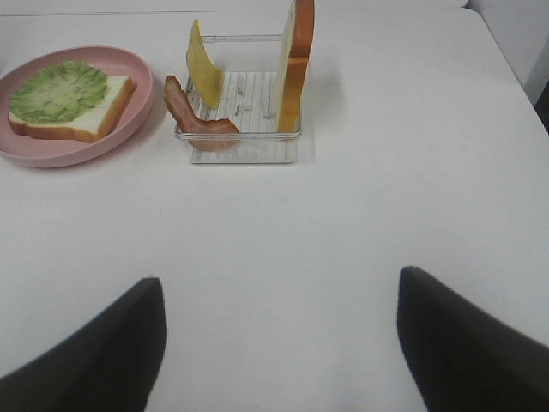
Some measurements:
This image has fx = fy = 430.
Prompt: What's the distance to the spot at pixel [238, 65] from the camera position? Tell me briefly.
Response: The spot at pixel [238, 65] lies at roughly 57.6 cm from the camera.

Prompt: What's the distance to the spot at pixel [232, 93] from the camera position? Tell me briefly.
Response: The spot at pixel [232, 93] lies at roughly 55.4 cm from the camera.

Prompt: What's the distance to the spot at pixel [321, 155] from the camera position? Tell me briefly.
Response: The spot at pixel [321, 155] lies at roughly 47.7 cm from the camera.

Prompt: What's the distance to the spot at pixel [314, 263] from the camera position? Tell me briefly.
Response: The spot at pixel [314, 263] lies at roughly 39.0 cm from the camera.

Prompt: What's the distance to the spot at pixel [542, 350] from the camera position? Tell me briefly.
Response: The spot at pixel [542, 350] lies at roughly 7.6 cm from the camera.

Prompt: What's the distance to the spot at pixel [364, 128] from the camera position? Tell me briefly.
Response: The spot at pixel [364, 128] lies at roughly 50.2 cm from the camera.

